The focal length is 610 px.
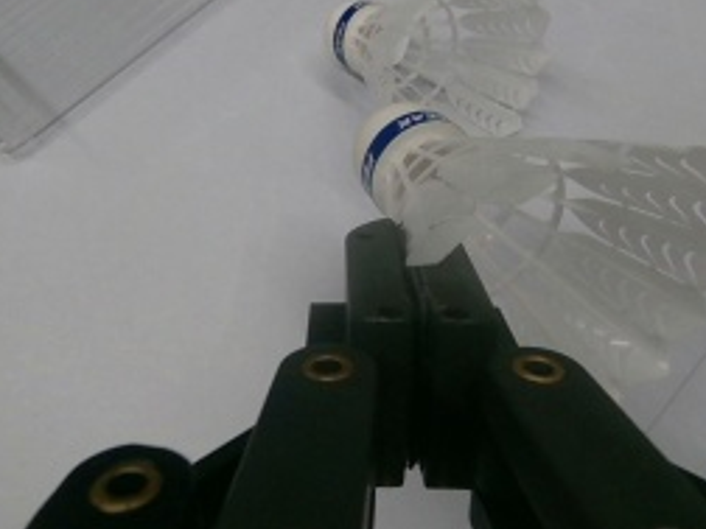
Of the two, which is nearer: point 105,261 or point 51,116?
point 105,261

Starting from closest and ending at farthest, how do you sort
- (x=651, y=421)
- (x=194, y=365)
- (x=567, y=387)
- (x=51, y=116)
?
(x=567, y=387)
(x=651, y=421)
(x=194, y=365)
(x=51, y=116)

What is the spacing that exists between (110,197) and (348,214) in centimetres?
9.4

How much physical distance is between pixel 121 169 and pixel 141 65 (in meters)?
0.057

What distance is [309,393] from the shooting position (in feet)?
0.232

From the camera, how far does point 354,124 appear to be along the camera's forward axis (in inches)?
8.89

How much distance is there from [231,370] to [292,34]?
147mm

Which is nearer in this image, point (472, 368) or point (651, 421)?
point (472, 368)

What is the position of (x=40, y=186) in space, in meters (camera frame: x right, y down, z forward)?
(-0.125, -0.031, 0.241)

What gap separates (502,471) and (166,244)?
0.169 m

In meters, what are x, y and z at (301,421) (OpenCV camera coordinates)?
(-0.006, 0.017, 0.065)

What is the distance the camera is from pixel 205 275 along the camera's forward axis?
206 millimetres

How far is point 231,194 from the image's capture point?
22.1 cm

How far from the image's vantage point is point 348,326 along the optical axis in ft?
0.273

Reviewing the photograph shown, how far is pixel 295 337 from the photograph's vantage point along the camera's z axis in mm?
189

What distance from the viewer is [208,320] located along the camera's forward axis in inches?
7.78

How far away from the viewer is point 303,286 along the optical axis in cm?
19.7

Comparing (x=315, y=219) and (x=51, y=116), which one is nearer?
(x=315, y=219)

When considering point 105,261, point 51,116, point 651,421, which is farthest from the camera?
point 51,116

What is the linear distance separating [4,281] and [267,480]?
0.668 ft

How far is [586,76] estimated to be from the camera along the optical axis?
21.5 centimetres

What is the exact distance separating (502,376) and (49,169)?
0.227 meters

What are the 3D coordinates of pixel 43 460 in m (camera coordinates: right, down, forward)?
(-0.094, 0.060, 0.184)
